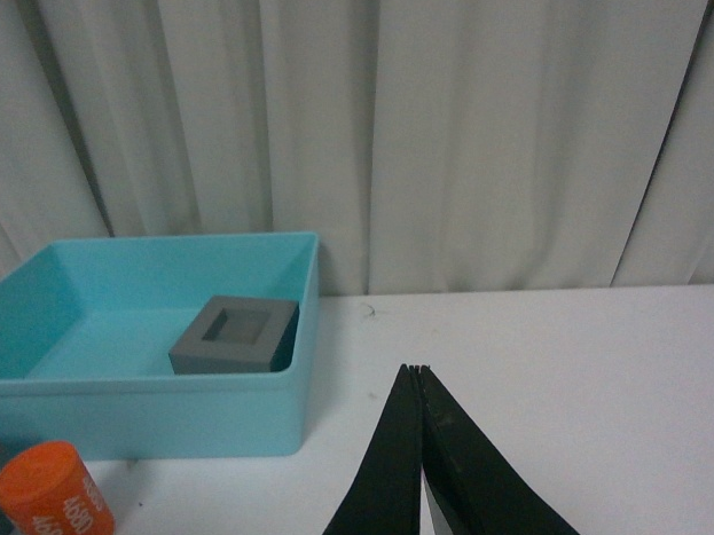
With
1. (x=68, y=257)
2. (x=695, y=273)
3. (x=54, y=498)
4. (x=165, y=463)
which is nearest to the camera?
(x=54, y=498)

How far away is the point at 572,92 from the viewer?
0.464 meters

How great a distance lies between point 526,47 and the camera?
0.443 meters

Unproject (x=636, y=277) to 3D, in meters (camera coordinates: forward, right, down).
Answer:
(0.592, 0.367, 0.014)

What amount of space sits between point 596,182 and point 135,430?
20.54 inches

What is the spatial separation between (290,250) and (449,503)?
0.483 metres

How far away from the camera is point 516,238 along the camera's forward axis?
563 millimetres

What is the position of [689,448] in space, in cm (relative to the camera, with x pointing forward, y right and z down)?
(38.9, 28.8, 15.7)

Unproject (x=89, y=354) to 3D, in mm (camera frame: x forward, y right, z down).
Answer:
(515, -303, 99)

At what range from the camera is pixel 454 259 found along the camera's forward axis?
578 millimetres

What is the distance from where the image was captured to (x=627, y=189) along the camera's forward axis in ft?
1.674

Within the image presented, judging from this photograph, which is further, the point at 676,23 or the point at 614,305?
the point at 614,305

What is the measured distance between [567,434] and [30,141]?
610mm

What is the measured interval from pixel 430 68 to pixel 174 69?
0.806 ft

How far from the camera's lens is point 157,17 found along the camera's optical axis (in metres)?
0.434

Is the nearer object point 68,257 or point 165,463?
point 165,463

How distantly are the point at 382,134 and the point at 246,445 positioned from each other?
0.322 metres

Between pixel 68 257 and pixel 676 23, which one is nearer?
pixel 676 23

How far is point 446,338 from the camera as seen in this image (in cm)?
52.2

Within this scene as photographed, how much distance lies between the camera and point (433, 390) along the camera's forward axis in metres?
0.087

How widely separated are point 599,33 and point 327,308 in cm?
41.1

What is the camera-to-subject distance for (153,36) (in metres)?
0.440

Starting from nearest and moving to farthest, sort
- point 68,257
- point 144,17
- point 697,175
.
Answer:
point 144,17 → point 697,175 → point 68,257
